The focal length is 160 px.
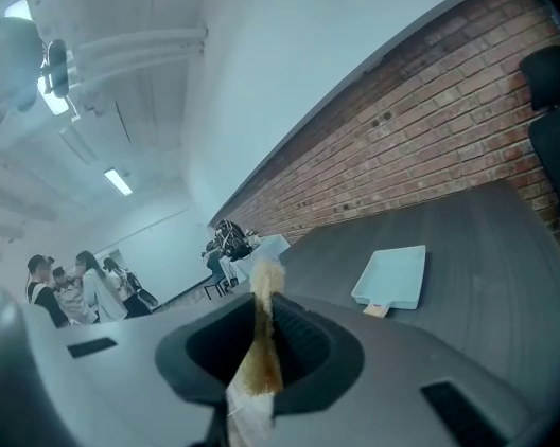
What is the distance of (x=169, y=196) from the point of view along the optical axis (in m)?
3.81

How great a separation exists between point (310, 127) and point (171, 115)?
240.9 centimetres

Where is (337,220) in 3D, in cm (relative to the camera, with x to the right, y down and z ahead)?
(40.9, -1.7, 111.5)

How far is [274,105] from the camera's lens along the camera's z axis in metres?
0.84

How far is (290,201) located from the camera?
1407mm

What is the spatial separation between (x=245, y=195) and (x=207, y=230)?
2842 mm

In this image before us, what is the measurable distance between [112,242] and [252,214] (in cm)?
406.1

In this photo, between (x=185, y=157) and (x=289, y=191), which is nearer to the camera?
(x=289, y=191)

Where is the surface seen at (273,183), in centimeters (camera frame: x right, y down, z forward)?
(-6.1, -37.1, 146.2)

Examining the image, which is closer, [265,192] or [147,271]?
[265,192]

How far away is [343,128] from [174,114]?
8.564ft

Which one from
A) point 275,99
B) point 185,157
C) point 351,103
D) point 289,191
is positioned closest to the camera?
point 351,103

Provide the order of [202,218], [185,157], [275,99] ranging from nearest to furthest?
[275,99] → [185,157] → [202,218]

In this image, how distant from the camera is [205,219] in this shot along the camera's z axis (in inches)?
153.80

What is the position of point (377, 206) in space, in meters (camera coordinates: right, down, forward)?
(0.557, -0.094, 0.856)

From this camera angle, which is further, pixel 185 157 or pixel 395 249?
pixel 185 157

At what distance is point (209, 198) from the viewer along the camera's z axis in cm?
279.8

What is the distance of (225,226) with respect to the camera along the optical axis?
5.519 ft

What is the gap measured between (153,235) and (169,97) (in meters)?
3.40

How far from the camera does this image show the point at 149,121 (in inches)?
66.83

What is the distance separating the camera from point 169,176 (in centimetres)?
369.2

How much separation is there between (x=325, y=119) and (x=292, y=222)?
93.6cm

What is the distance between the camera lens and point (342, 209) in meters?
1.05
